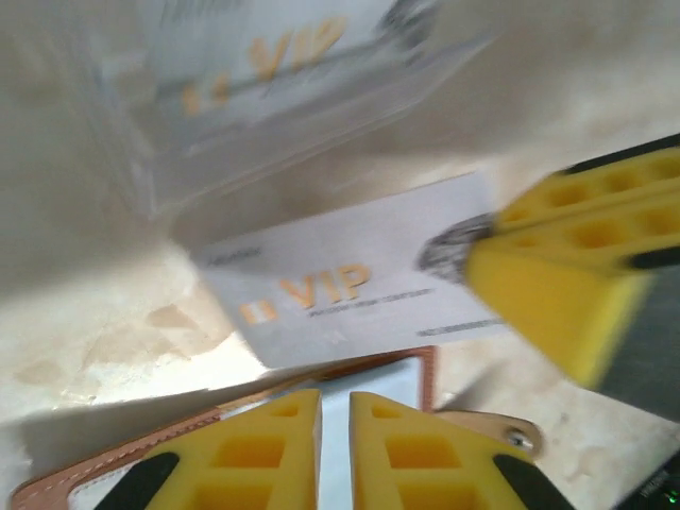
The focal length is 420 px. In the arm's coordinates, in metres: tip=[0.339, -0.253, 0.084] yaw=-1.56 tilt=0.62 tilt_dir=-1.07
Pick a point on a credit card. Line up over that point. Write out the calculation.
Credit card: at (351, 281)
Spot straight below the gripper: (244, 332)
Error right in the picture ≈ 0.022 m
Error up in the picture ≈ 0.022 m
Picture right, in the arm's axes = (cos(yaw), sin(yaw)) = (cos(-1.56), sin(-1.56)) = (0.011, -1.000)
Picture up, in the arm's axes = (-sin(yaw), cos(yaw)) = (1.000, 0.011)
Move = error right × picture right + error up × picture up = 0.022 × (0.011, -1.000) + 0.022 × (1.000, 0.011) = (0.022, -0.022) m
Goal = tip + move = (0.339, -0.253) + (0.022, -0.022) = (0.361, -0.275) m
Distance to move = √(0.022² + (-0.022)²) = 0.031 m
Already lined up (within 0.02 m)? 0.031 ≥ 0.02, so no
